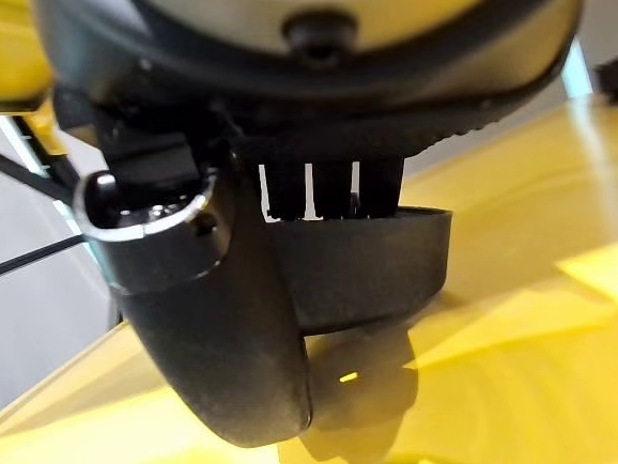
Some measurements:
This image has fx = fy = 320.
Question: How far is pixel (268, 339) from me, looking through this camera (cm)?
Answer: Approximately 6 centimetres.

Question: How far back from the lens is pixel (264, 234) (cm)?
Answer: Approximately 6 centimetres.

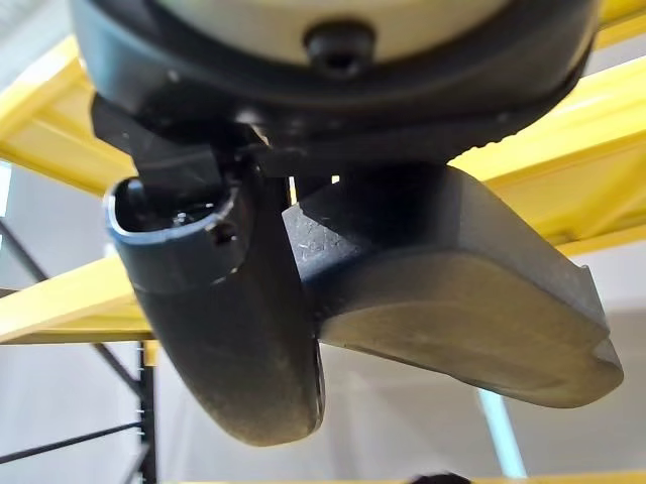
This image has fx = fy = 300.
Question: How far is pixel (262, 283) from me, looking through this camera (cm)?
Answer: Approximately 6 centimetres.

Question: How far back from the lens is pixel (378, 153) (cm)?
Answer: Approximately 6 centimetres.

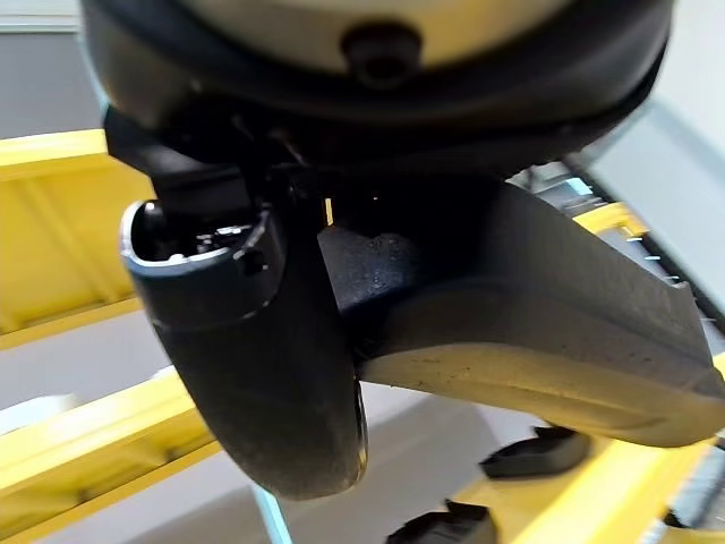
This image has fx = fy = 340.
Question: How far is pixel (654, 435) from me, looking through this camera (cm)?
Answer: Approximately 14 centimetres.

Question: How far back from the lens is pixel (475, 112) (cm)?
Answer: Approximately 5 centimetres.

